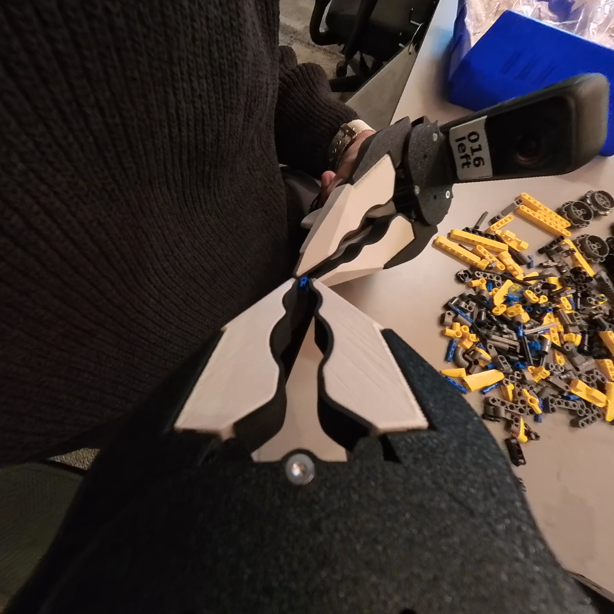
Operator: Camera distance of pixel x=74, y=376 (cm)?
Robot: Somewhere near 13.4 centimetres.
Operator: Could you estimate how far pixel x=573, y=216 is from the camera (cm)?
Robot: Pixel x=573, y=216 sits about 32.8 centimetres away.
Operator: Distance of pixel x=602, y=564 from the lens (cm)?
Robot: It's 22.3 centimetres away.
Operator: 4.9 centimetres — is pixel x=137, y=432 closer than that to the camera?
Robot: No.
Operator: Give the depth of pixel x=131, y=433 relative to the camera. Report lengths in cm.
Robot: It's about 6.3 centimetres away.
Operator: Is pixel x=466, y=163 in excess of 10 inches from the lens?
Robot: No.
